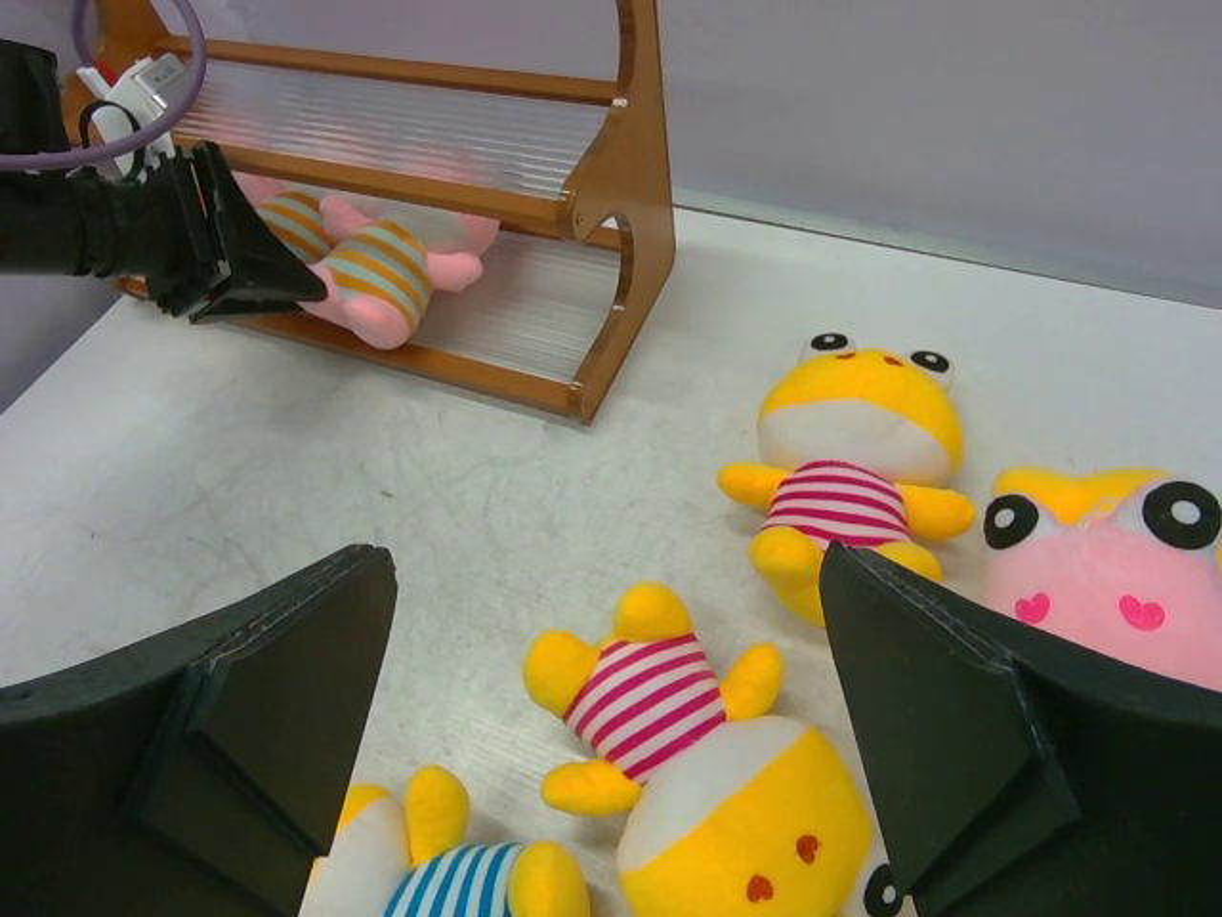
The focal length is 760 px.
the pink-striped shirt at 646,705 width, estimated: 7.4 centimeters
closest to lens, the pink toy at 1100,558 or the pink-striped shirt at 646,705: the pink toy
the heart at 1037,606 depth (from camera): 31.4 centimeters
